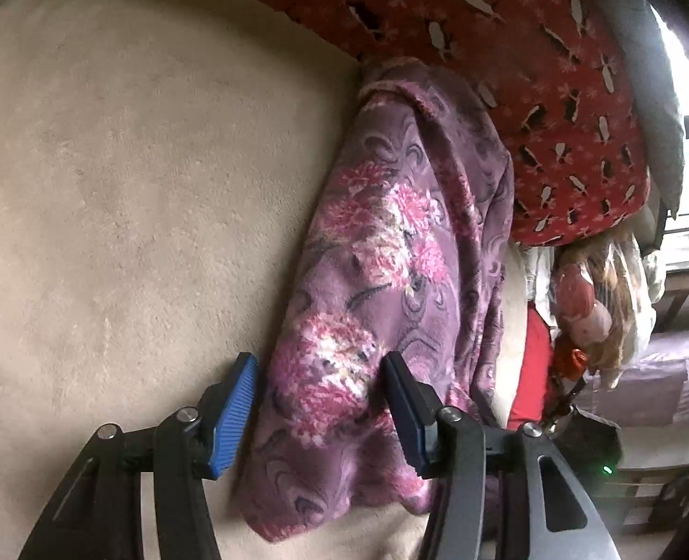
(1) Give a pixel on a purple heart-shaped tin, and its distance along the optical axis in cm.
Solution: I don't see a purple heart-shaped tin.
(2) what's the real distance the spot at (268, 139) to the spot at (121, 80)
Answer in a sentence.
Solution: As the crow flies, the spot at (268, 139) to the spot at (121, 80) is 9.9 cm.
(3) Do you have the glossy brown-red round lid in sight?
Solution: no
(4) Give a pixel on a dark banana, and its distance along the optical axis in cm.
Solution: I can't find the dark banana in this picture.
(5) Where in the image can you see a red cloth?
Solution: (528, 375)
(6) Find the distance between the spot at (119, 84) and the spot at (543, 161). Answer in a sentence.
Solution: The actual distance between the spot at (119, 84) and the spot at (543, 161) is close to 43.3 cm.
